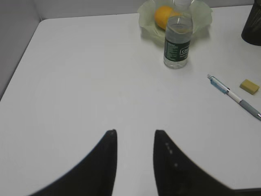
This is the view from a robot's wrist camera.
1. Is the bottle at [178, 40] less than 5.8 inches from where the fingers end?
no
